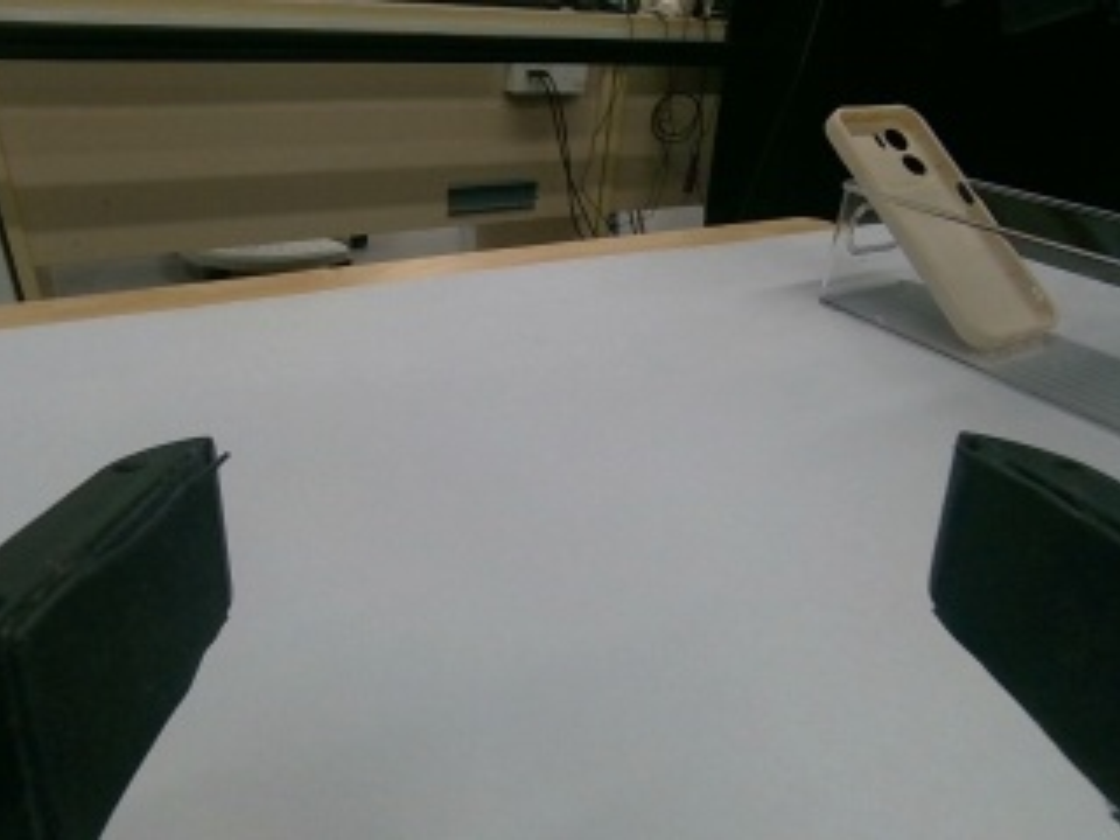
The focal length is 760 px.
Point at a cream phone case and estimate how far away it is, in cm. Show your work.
Position in the image: (995, 302)
Opposite edges: (863, 106), (1020, 342)
Span in pixels = sqrt((1020 - 863)^2 + (342 - 106)^2) = 283 px
Actual span: about 17.2 cm
Depth = focal length * actual span / span in pixels = 760 * 17.2 / 283 = 46.2 cm
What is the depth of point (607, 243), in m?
0.623
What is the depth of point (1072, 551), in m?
0.074
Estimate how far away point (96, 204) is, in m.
1.301
